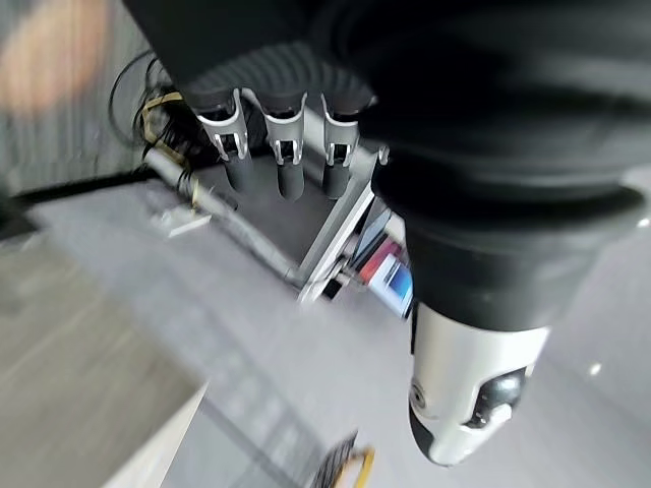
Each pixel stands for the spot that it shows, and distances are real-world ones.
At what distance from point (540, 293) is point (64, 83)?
0.964 metres

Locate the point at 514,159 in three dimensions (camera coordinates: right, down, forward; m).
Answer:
(0.029, -0.016, 0.051)

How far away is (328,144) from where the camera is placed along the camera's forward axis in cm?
16.5

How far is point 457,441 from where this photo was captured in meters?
0.120

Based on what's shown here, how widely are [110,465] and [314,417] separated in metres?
0.629

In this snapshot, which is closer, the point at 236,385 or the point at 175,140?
the point at 236,385

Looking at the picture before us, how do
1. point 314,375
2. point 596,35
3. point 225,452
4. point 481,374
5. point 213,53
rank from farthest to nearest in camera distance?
point 314,375 > point 225,452 > point 481,374 > point 213,53 > point 596,35

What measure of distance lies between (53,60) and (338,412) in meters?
0.976

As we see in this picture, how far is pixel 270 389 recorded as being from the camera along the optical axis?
719mm

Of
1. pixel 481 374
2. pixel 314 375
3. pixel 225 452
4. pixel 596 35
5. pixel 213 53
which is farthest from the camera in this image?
pixel 314 375

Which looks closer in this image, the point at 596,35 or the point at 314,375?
the point at 596,35

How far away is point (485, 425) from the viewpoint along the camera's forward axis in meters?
0.109

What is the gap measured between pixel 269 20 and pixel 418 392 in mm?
117

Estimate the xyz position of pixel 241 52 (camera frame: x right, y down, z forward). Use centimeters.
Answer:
(-1.8, -4.3, 6.6)

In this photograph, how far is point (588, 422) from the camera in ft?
3.562

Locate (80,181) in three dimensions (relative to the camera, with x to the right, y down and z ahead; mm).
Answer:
(-638, -207, 821)

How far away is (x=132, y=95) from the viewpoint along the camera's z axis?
0.837m

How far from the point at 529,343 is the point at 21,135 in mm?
990

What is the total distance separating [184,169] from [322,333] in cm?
63.4

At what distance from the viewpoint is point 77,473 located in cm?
15.4

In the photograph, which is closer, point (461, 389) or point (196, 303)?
point (461, 389)

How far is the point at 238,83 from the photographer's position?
0.252ft

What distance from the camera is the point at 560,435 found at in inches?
39.41
